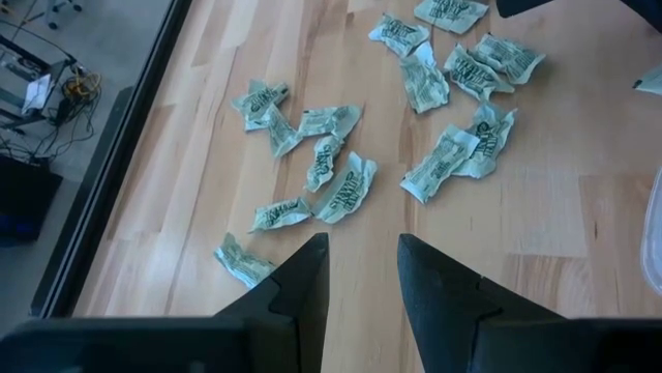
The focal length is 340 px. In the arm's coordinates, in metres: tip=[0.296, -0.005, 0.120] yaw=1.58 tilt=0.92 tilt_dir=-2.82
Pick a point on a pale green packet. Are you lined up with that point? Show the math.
Pale green packet: pixel (492, 122)
Going straight down, the gripper lands at: (423, 307)
Error right in the image ≈ 0.064 m
Error up in the image ≈ 0.110 m
Image right, in the arm's axes = (cos(yaw), sin(yaw)) = (cos(1.58), sin(1.58)) = (-0.009, 1.000)
Image up, in the arm's axes = (-sin(yaw), cos(yaw)) = (-1.000, -0.009)
Move = error right × image right + error up × image up = 0.064 × (-0.009, 1.000) + 0.110 × (-1.000, -0.009) = (-0.111, 0.063) m
New position = tip + move = (0.296, -0.005) + (-0.111, 0.063) = (0.185, 0.058) m
Length of the move = √((-0.111)² + 0.063²) = 0.128 m
Lined up (within 0.02 m)? 0.128 ≥ 0.02, so no
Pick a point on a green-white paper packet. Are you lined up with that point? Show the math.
Green-white paper packet: pixel (341, 200)
Going straight down, the gripper lands at: (423, 307)
Error right in the image ≈ -0.048 m
Error up in the image ≈ 0.079 m
Image right, in the arm's axes = (cos(yaw), sin(yaw)) = (cos(1.58), sin(1.58)) = (-0.009, 1.000)
Image up, in the arm's axes = (-sin(yaw), cos(yaw)) = (-1.000, -0.009)
Move = error right × image right + error up × image up = -0.048 × (-0.009, 1.000) + 0.079 × (-1.000, -0.009) = (-0.079, -0.049) m
New position = tip + move = (0.296, -0.005) + (-0.079, -0.049) = (0.217, -0.054) m
Length of the move = √((-0.079)² + (-0.049)²) = 0.093 m
Lined up (within 0.02 m)? 0.093 ≥ 0.02, so no
